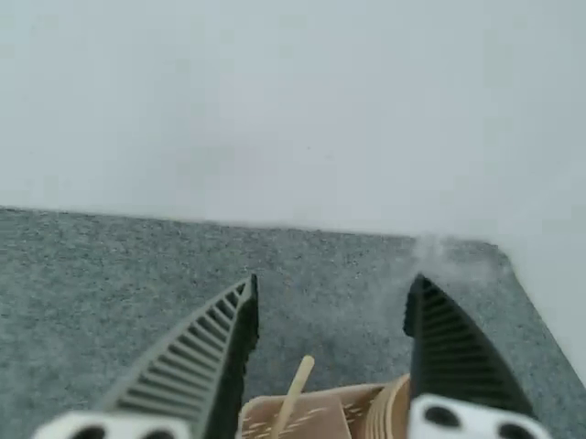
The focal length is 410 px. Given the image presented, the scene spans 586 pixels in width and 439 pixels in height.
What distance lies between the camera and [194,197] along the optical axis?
0.422 meters

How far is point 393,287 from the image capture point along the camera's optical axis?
53.4 cm

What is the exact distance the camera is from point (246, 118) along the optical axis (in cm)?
36.9

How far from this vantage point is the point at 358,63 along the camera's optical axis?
36.0cm

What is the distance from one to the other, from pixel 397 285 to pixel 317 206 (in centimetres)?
15.5

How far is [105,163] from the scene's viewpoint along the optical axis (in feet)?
1.174

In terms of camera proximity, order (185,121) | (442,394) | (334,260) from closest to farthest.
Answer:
1. (442,394)
2. (185,121)
3. (334,260)

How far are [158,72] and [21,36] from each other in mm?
88

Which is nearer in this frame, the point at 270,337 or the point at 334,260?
the point at 270,337

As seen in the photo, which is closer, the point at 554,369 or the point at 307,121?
the point at 307,121

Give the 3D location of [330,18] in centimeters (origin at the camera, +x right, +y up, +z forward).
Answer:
(3.0, 15.6, 32.0)

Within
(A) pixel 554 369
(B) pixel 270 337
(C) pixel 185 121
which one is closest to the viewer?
(C) pixel 185 121

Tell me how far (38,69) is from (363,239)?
417 millimetres

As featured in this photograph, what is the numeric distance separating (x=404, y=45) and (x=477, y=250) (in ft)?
1.419

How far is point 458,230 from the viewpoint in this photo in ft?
2.106

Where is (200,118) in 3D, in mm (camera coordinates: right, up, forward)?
(-77, 87, 353)

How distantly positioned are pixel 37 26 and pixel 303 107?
0.209m

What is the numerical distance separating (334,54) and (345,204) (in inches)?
8.16

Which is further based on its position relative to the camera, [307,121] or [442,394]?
[307,121]

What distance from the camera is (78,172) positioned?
35.7 cm

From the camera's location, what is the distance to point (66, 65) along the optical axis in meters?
0.287

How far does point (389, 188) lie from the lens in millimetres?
515

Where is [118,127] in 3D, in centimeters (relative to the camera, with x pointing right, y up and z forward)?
(-14.0, 7.5, 33.6)
